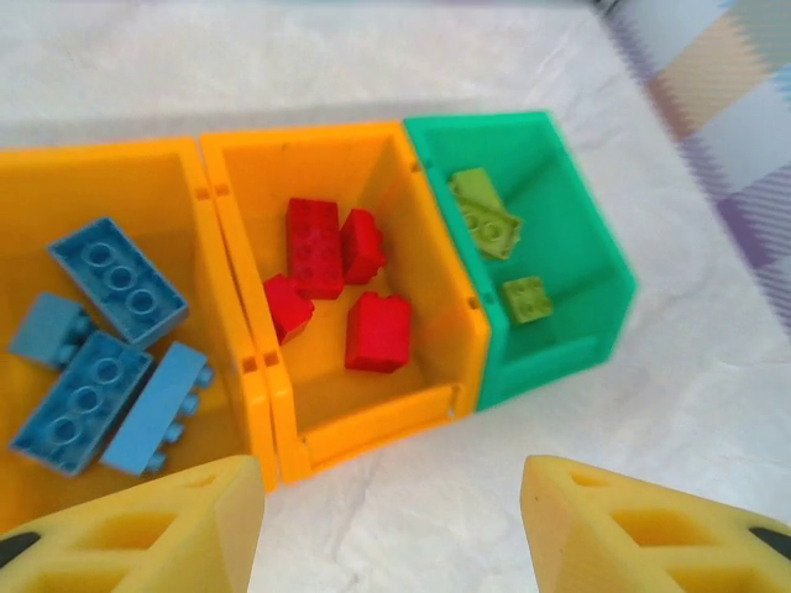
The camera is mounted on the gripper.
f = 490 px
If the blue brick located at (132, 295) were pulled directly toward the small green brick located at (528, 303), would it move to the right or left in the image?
right

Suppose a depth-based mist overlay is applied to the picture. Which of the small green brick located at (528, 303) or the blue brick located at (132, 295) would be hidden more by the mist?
the small green brick

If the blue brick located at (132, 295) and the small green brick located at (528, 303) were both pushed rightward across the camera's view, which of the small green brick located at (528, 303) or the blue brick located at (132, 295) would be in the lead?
the small green brick

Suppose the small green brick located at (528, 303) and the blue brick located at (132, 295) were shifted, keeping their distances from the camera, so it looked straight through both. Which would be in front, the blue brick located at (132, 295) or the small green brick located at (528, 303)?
the blue brick

